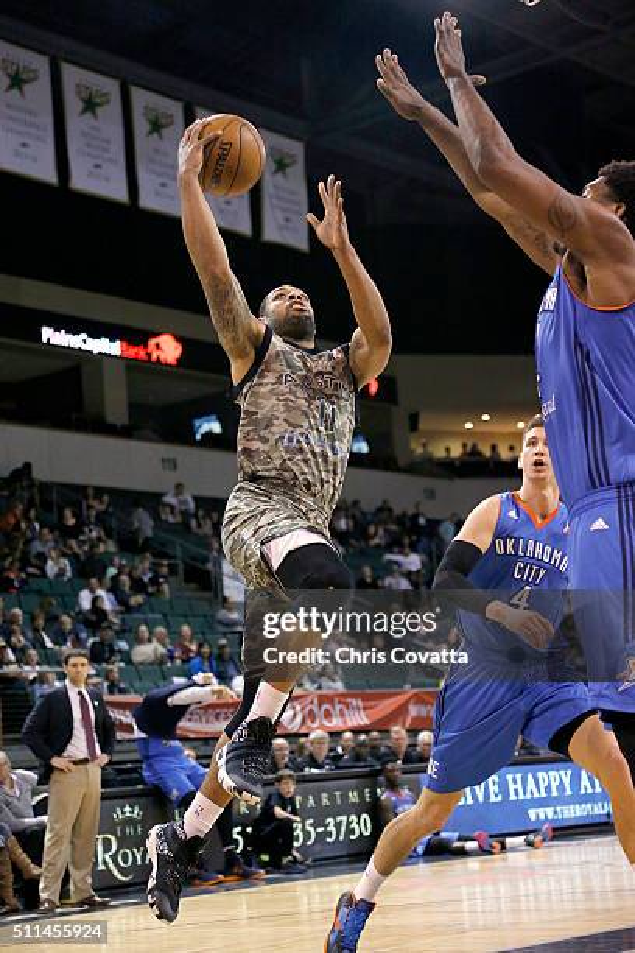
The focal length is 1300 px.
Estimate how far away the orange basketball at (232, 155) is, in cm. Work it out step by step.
Edge pixels: (230, 114), (230, 197)
True size ≈ 36.2 cm
Apparent size = 197 - 114 = 83 px
Depth = focal length · true size / apparent size = 1300 · 36.2 / 83 = 567.0 cm
